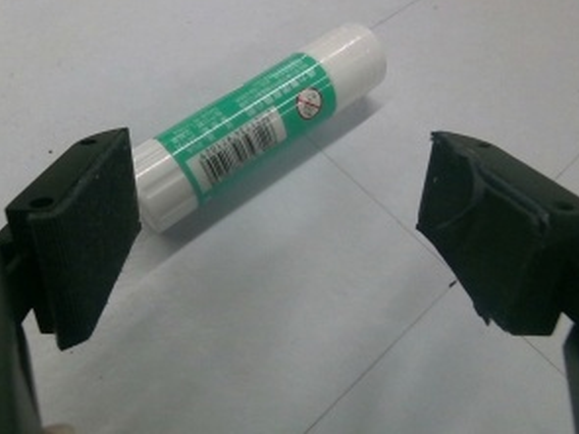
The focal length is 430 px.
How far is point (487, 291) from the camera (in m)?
0.08
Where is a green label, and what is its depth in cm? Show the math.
Location: (250, 124)
Opposite edges: (231, 92), (271, 150)
Size in pixels = √((271 − 231)² + (150 − 92)²) = 70 px
True size ≈ 2.2 cm
Depth = focal length × true size / size in pixels = 430 × 2.2 / 70 = 13.5 cm
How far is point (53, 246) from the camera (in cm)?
7.3
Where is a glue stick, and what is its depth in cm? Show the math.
Location: (201, 154)
Opposite edges: (234, 91), (274, 150)
Size in pixels = √((274 − 234)² + (150 − 91)²) = 71 px
True size ≈ 2.2 cm
Depth = focal length × true size / size in pixels = 430 × 2.2 / 71 = 13.3 cm
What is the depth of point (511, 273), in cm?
7.6
